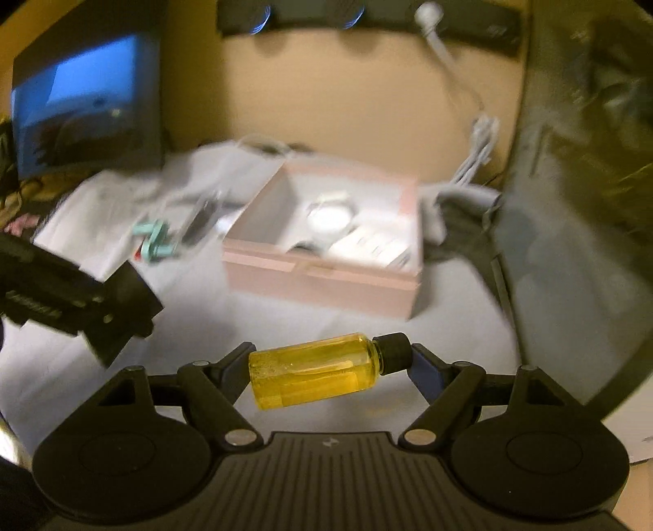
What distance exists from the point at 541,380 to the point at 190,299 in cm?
32.7

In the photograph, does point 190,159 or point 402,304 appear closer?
point 402,304

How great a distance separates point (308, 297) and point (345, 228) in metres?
0.101

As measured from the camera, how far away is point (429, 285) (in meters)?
0.345

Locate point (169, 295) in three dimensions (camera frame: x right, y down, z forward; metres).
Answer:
(-0.181, 0.020, 0.319)

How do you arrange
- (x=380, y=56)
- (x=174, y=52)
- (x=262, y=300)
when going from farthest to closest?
(x=174, y=52) > (x=380, y=56) > (x=262, y=300)

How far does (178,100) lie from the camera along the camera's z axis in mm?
493

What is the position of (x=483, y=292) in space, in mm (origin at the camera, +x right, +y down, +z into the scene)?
(188, 16, 331)

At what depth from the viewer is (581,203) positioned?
19.1cm

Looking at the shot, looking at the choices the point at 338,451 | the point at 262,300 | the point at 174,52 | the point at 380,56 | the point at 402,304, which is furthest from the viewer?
the point at 174,52

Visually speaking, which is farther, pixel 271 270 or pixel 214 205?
pixel 214 205

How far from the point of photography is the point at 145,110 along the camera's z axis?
0.381 meters

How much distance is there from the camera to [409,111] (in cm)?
42.2

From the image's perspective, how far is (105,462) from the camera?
0.128ft

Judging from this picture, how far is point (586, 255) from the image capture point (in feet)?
0.572

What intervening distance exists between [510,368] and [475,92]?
1.308ft

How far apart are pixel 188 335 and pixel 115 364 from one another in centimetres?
8.7

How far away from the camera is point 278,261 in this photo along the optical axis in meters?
0.290

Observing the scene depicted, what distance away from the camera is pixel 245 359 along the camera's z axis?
11.5 centimetres

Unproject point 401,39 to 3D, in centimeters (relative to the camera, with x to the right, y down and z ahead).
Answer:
(11.6, -36.4, 35.1)

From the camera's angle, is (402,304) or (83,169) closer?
(402,304)

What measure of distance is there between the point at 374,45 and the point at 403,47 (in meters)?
0.045

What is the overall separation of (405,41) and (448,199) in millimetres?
263
